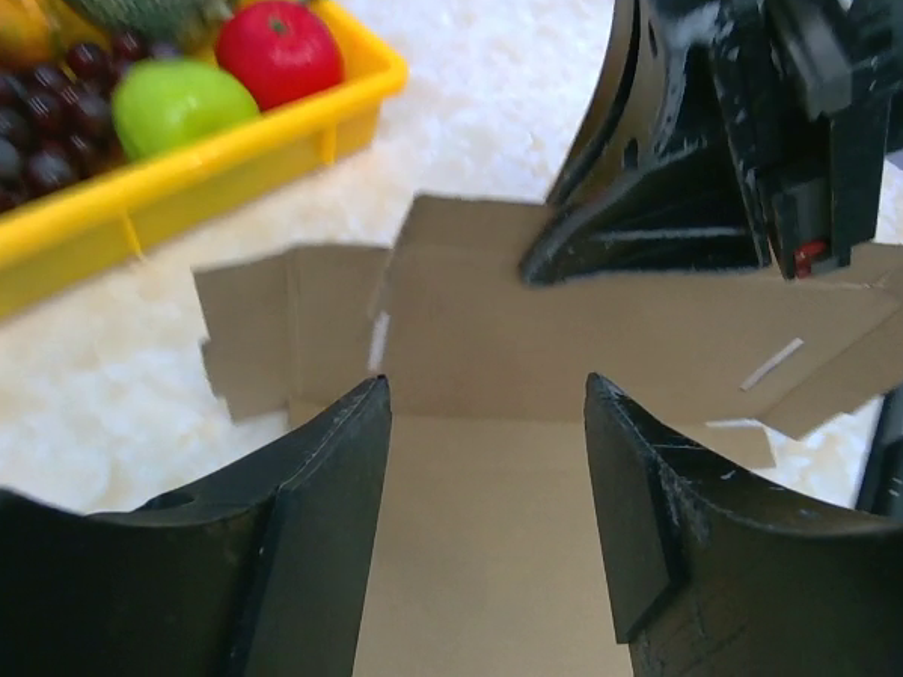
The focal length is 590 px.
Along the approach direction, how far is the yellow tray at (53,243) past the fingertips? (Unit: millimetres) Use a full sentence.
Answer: The axial distance from the jaws to the yellow tray at (53,243) is 109 millimetres.
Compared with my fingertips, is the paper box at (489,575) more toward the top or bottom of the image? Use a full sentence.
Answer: The paper box at (489,575) is nearer the bottom of the image than the fingertips.
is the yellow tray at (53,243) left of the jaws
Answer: Yes
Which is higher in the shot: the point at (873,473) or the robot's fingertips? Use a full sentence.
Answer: In the shot, the robot's fingertips appear higher than the point at (873,473).
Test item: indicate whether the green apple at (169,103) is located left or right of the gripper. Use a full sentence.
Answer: With respect to the fingers, the green apple at (169,103) is located on the left.
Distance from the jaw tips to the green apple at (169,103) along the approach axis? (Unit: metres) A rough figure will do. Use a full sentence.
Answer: Depth-wise, along the approach, the green apple at (169,103) lies in front of the fingers by 0.19 metres.
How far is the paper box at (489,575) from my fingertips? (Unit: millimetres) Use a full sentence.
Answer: The Euclidean distance from the gripper fingertips to the paper box at (489,575) is 159 millimetres.
